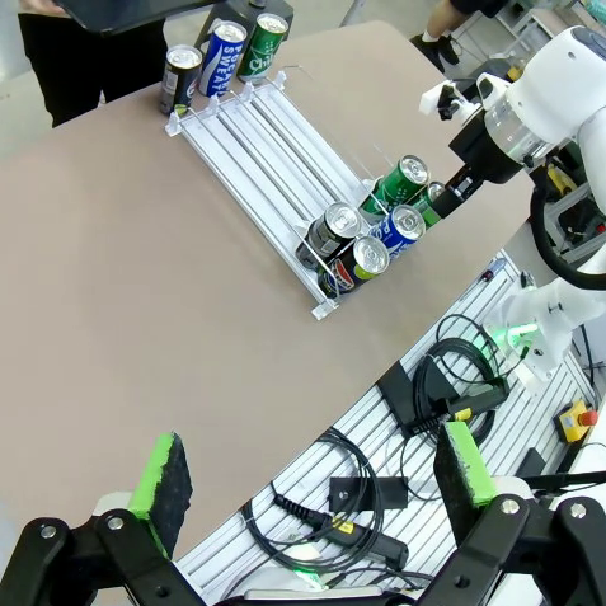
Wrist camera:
1. Does the blue can near (402, 228) have a width above 2.9 cm?
yes
2. I'm trying to figure out the layout here. Is the green can near (404, 183) on the left or the right of the rack near (272, 159) in the photo?
right
3. Imagine someone sliding the rack near (272, 159) over to the blue can near (402, 228). Right or left, in the image?
right
